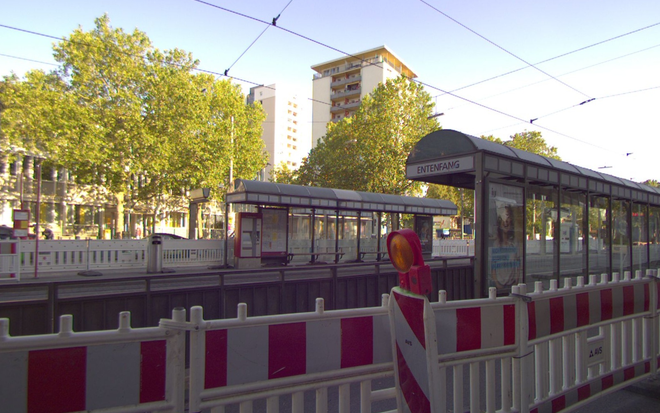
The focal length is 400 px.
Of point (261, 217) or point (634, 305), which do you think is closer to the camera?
point (634, 305)

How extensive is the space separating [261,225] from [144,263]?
4.37 m

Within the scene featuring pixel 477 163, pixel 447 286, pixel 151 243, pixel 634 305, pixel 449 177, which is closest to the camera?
pixel 634 305

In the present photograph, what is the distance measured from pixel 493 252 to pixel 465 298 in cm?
103

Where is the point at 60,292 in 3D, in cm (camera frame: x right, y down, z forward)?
(-606, 186, 883)

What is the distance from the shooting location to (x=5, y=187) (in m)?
32.6

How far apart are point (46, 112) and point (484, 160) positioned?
29.4 meters

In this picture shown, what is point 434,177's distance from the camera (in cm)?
855

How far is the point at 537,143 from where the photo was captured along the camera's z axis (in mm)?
67241

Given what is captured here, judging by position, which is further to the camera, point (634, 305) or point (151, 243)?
point (151, 243)

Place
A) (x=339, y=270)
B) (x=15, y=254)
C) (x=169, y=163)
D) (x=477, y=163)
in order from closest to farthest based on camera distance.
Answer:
1. (x=477, y=163)
2. (x=15, y=254)
3. (x=339, y=270)
4. (x=169, y=163)

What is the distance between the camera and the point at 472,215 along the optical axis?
6710 mm

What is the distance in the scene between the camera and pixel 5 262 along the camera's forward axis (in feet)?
35.5

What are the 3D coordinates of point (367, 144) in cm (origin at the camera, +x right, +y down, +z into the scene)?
(390, -627, 4339)

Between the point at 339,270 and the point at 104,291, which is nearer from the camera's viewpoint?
the point at 104,291

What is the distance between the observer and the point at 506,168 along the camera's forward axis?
7.26 metres

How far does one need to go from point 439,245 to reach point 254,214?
12583 mm

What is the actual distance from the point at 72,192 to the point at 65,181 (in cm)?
112

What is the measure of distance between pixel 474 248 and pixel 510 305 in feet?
4.71

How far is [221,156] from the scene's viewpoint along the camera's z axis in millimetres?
36396

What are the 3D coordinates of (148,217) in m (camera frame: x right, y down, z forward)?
(-21.65, 1.23, 47.58)

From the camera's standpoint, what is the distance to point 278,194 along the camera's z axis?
1419 centimetres

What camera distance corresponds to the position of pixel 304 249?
667 inches
